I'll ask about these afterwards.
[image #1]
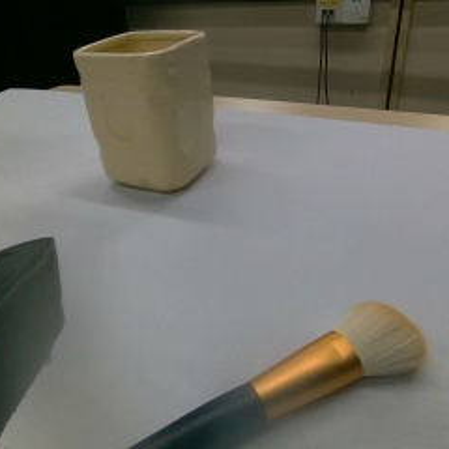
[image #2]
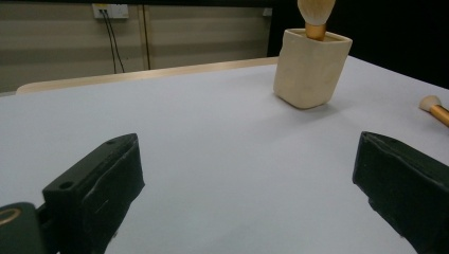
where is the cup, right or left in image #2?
Right
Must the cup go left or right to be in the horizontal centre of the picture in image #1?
Right
